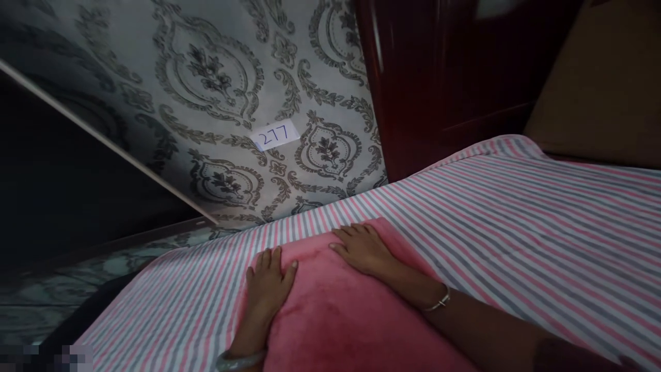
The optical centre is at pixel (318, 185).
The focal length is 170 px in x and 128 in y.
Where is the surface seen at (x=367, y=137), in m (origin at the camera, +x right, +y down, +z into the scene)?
(0.155, -0.202, 0.529)

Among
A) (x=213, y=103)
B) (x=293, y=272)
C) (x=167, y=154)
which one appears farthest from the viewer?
(x=167, y=154)

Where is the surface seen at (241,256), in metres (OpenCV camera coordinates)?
(-0.235, 0.279, 0.506)

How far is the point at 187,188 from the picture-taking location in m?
0.525

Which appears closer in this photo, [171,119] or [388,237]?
[388,237]

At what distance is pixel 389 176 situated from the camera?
63.1 centimetres

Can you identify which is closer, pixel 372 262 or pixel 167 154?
pixel 372 262

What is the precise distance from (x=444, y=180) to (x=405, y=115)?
0.986 ft

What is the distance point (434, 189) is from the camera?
1.686ft

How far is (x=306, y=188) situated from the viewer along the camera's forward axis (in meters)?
0.601

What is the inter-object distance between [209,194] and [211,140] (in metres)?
0.229

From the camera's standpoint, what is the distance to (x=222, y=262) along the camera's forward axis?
50.7cm

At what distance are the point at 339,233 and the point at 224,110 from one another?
0.484 m

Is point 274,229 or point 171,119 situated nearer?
point 171,119

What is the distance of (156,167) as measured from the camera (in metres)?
0.473

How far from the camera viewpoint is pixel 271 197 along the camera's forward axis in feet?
1.963

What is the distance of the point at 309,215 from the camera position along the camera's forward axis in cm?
58.4

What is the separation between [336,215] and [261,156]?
336mm

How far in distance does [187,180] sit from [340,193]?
0.510m

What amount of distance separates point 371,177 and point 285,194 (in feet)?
1.095

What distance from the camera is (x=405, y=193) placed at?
53.5 cm

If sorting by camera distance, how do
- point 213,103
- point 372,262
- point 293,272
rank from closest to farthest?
point 372,262 → point 293,272 → point 213,103

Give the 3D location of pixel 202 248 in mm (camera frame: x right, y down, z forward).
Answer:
(-423, 300, 608)
